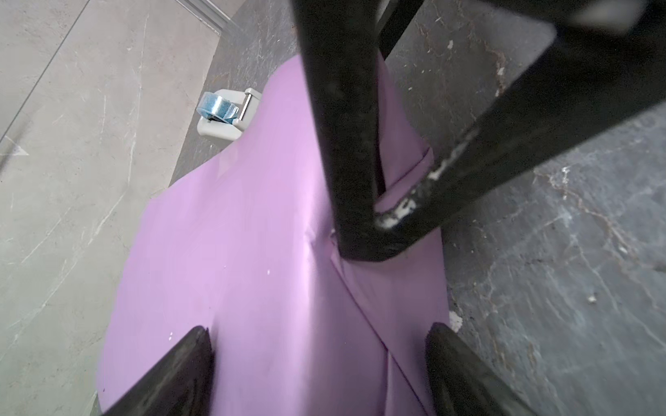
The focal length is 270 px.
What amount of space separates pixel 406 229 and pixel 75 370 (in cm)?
56.9

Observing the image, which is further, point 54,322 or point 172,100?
point 172,100

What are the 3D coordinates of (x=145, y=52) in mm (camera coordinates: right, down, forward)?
(-391, -303, 530)

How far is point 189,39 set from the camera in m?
0.61

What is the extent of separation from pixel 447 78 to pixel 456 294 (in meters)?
0.11

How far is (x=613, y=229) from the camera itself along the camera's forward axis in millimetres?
97

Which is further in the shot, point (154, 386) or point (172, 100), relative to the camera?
point (172, 100)

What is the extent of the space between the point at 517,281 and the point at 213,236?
4.96 inches

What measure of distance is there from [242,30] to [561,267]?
58.4cm

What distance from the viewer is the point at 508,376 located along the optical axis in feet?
0.34

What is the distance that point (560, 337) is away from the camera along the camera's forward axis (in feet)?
0.32

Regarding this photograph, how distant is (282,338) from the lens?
68 mm

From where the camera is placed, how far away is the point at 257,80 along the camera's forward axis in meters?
0.37

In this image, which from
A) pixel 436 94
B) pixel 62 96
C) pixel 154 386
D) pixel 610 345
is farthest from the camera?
pixel 62 96

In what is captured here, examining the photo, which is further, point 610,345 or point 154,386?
point 610,345

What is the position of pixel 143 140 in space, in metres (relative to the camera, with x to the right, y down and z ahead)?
(-0.369, -0.124, 0.508)

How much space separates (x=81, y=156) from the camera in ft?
1.43

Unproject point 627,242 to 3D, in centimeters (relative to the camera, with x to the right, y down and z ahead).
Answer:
(9.5, 1.0, 9.4)

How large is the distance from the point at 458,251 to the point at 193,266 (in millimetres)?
121

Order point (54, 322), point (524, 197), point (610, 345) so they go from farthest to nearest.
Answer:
1. point (54, 322)
2. point (524, 197)
3. point (610, 345)

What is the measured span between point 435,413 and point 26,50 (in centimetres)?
67.7

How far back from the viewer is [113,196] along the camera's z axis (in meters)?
0.46

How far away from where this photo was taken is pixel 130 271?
184 mm
